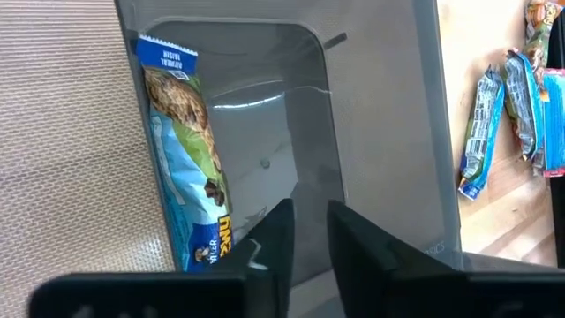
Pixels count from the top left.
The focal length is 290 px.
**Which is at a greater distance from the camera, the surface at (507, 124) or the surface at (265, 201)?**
The surface at (507, 124)

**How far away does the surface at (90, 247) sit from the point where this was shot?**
~0.142m

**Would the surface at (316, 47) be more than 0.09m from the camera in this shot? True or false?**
True

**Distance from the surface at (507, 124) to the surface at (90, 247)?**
~0.409m

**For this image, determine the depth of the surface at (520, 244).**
~0.350m

